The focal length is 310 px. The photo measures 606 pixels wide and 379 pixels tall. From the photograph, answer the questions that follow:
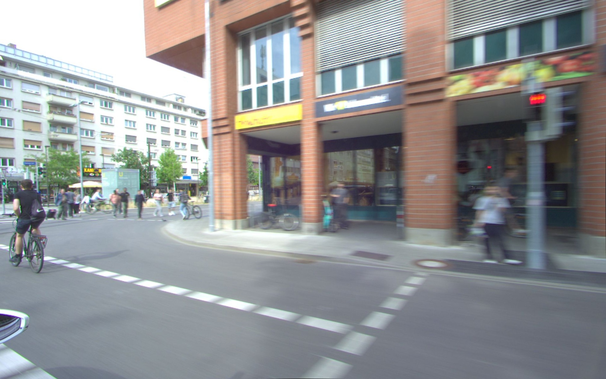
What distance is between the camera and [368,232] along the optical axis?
10.6 m

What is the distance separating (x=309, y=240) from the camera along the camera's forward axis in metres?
9.44

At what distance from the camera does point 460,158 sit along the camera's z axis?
11.6 m

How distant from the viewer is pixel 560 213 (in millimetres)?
10123

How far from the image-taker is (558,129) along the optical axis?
571 centimetres

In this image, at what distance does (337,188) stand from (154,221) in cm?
1078

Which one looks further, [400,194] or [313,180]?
[400,194]

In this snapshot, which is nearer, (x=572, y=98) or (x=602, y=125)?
(x=572, y=98)

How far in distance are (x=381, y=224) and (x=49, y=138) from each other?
5768 cm

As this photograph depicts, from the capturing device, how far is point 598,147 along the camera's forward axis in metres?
6.59

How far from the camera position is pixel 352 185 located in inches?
545

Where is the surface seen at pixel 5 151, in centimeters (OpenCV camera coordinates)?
(-4287, -603, 4459)

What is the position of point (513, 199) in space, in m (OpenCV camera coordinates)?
(5.98, 0.11, 8.82)

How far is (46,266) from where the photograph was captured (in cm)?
667

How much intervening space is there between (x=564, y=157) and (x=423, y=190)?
774 cm

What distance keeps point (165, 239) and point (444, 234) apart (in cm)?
878

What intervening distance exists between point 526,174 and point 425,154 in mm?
4941

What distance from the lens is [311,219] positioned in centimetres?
1039

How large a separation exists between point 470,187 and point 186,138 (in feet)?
228

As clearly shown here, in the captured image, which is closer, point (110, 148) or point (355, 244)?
point (355, 244)

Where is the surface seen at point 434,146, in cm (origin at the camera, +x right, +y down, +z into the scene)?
(345, -124, 815)

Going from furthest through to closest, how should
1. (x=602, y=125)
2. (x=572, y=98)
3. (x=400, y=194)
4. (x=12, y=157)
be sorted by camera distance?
(x=12, y=157) → (x=400, y=194) → (x=602, y=125) → (x=572, y=98)

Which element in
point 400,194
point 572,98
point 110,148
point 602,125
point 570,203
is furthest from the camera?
point 110,148
